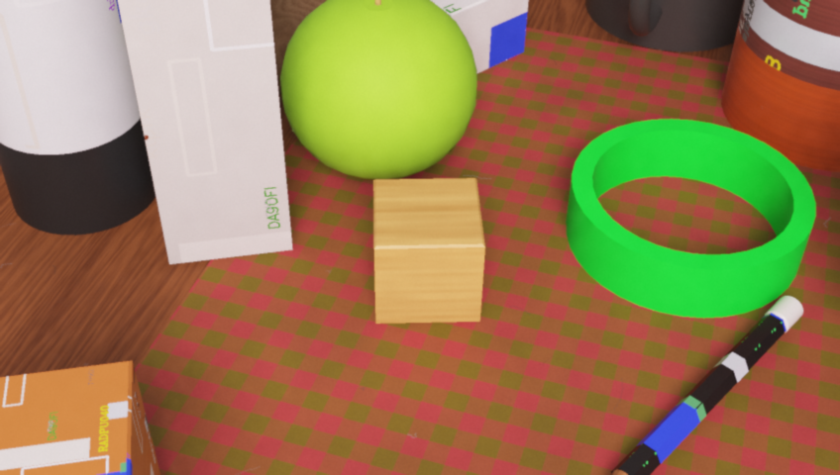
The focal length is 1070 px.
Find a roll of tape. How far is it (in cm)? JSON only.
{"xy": [676, 271], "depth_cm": 37.9}
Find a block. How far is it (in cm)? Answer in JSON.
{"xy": [428, 250], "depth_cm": 36.4}
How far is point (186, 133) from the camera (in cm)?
37.1
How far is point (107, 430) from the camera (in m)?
0.257
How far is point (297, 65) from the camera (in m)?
0.413
